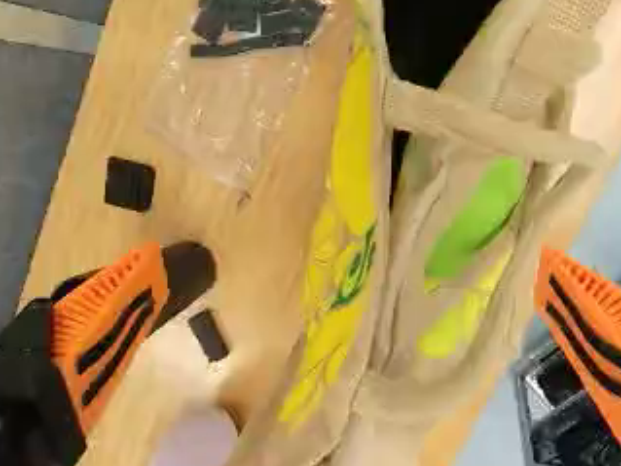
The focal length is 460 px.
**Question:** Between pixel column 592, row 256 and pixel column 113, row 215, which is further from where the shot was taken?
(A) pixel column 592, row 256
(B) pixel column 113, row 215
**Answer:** A

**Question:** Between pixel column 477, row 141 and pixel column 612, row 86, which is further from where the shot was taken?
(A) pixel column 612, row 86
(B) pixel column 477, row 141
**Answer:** A

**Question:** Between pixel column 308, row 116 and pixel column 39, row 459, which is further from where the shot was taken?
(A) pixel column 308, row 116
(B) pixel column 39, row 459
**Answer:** A

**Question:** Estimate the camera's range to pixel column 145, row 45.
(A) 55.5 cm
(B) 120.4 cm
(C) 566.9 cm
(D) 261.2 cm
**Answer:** A

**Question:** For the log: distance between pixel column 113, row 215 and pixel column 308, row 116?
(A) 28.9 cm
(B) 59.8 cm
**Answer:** A

